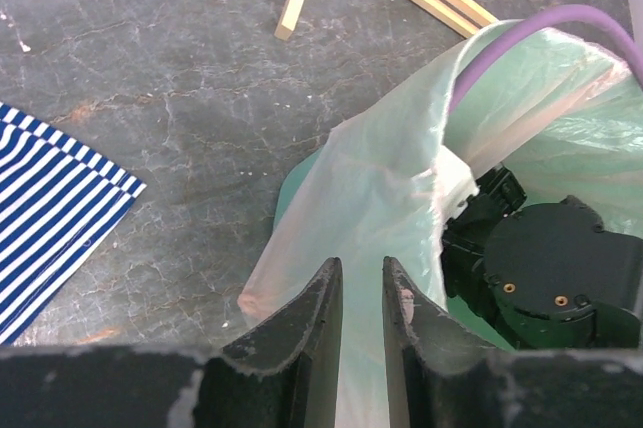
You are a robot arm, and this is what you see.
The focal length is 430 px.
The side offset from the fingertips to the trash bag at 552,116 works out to 4.3 inches to the right.
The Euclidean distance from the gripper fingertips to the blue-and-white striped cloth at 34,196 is 10.9 inches.
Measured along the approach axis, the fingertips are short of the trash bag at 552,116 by 4.7 inches.
